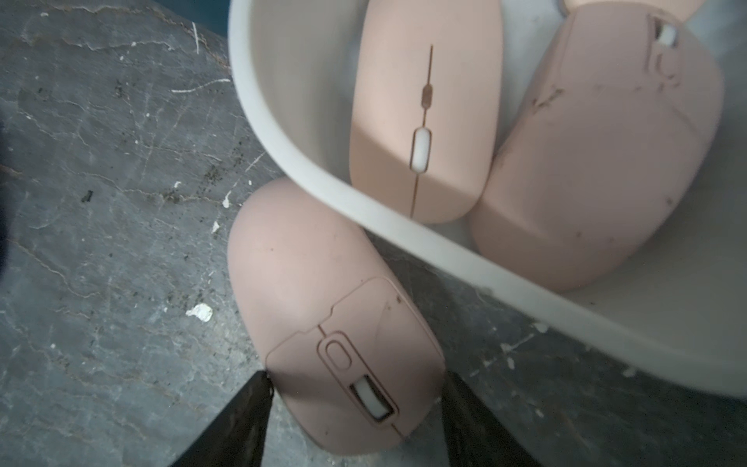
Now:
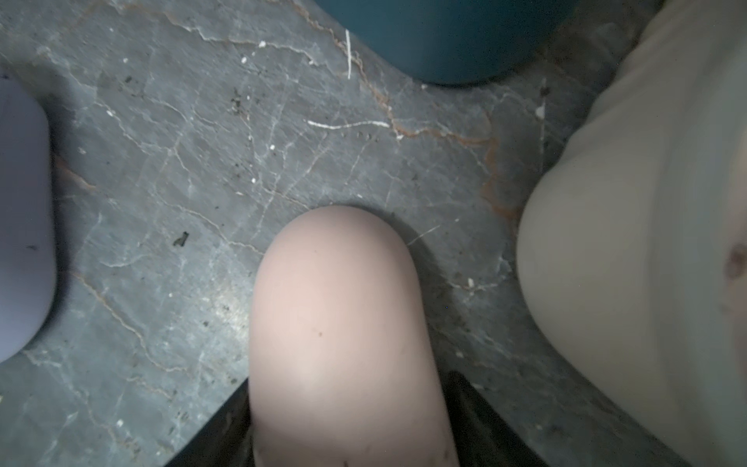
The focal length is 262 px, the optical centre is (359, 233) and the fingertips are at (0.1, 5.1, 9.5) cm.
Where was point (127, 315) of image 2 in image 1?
[52, 262]
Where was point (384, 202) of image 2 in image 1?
[232, 135]
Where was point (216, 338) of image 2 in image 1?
[119, 264]
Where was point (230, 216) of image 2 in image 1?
[122, 172]
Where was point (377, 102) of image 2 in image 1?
[220, 65]
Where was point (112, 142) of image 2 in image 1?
[32, 137]
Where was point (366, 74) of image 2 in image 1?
[210, 47]
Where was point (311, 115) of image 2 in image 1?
[173, 85]
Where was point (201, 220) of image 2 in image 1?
[101, 179]
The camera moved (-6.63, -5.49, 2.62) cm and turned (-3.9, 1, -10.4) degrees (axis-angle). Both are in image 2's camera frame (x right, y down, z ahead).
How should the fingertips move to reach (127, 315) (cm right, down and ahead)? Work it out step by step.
Match in image 1: (52, 262)
Lens distortion: small
Corrected for the turn = (52, 262) rotated by (3.9, -1, 10.4) degrees = (42, 187)
Shift in y = 187 - 315 = -128 px
Pixels from centre = 187 - 233 = -46 px
Depth = (focal length * move down - pixels from centre * move ahead) / shift = (262 * (-5.49) - (-46) * 2.62) / (-128) = (-1438.38 - (-120.52)) / (-128) = -1317.86 / (-128) = 10.3 cm
Right of the camera: about -9.1 cm
Down from the camera: about 3.0 cm
From the fingertips = (right, down, depth) - fingertips = (-9.1, 3.0, 10.3) - (0.1, 5.1, 9.5) = (-9.2, -2.1, 0.8) cm
If I closed now, would that point be between the fingertips? no
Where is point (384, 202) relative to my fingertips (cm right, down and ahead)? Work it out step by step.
Match in image 1: (232, 135)
Lens distortion: small
Corrected for the turn = (232, 135) rotated by (3.9, -1, 10.4) degrees = (244, 90)
Shift in x = 244 - 384 = -140 px
Pixels from centre = 244 - 359 = -115 px
Depth = (focal length * move right - pixels from centre * move ahead) / shift = (262 * (-6.63) - (-115) * 2.62) / (-140) = (-1737.06 - (-301.3)) / (-140) = -1435.76 / (-140) = 10.3 cm
Right of the camera = (x - centre x) * depth / focal length = (384 - 359) * 10.3 / 262 = 1.0 cm
Down from the camera = (y - centre y) * depth / focal length = (202 - 233) * 10.3 / 262 = -1.2 cm
From the fingertips = (right, down, depth) - fingertips = (1.0, -1.2, 10.3) - (0.1, 5.1, 9.5) = (0.9, -6.3, 0.8) cm
If I closed now, would that point be between the fingertips? no
